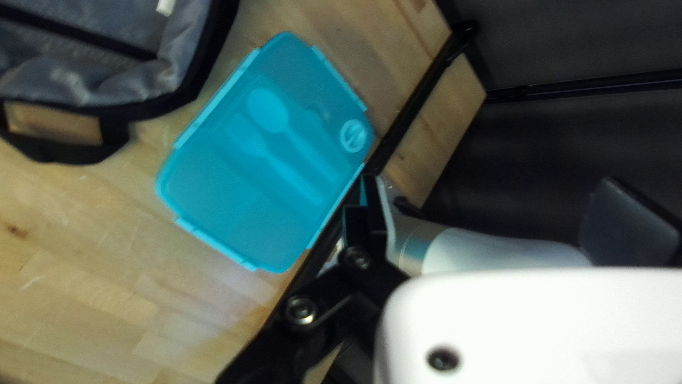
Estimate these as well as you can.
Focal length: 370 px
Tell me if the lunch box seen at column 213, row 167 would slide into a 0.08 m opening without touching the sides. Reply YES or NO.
NO
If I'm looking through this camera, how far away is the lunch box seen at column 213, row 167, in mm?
The camera is 371 mm from the lunch box seen at column 213, row 167.
